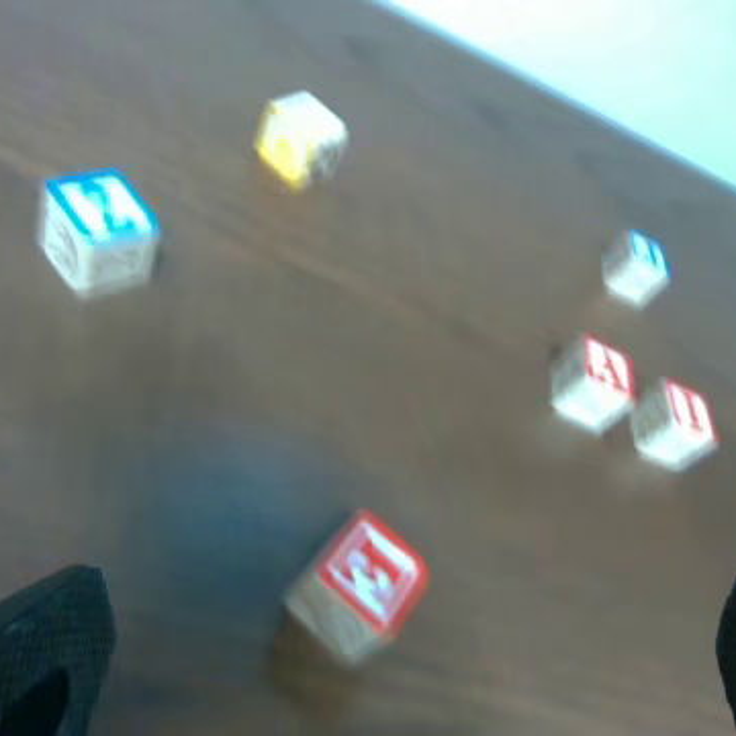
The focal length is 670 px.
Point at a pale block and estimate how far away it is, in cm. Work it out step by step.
Pixel: (99, 217)
Endpoints: (90, 171), (107, 293)
Span in the image = √((107 - 90)² + (293 - 171)²) = 123 px
True span ≈ 4.6 cm
Depth = focal length × true span / span in the image = 670 × 4.6 / 123 = 25.1 cm
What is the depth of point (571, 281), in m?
0.426
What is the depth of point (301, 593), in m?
0.213
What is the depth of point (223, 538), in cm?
22.4
